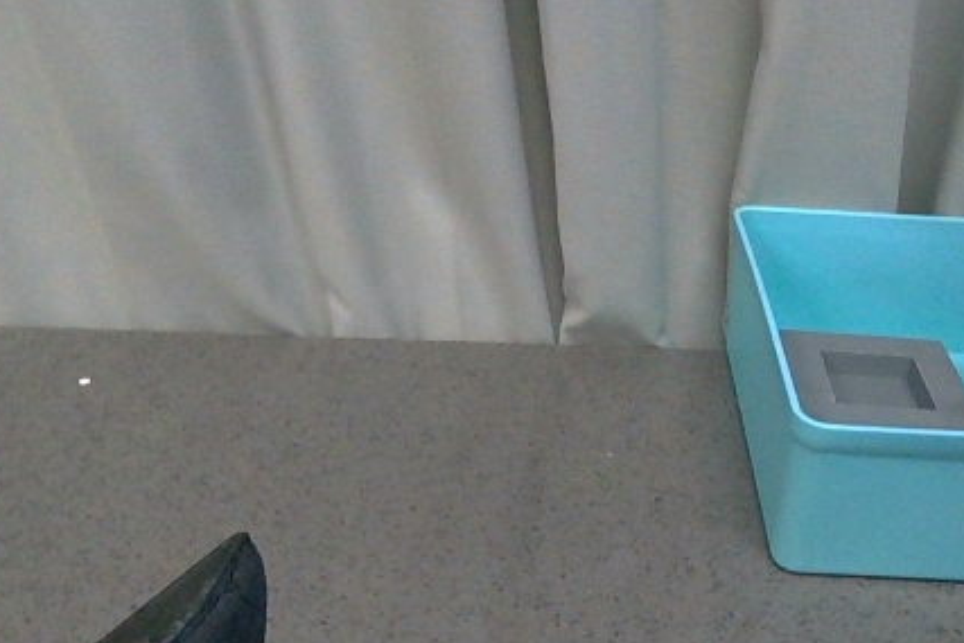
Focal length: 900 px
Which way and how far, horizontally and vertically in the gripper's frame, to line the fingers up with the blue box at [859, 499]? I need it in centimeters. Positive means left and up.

-13.8, -19.0

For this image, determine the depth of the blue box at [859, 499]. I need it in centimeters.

42.4

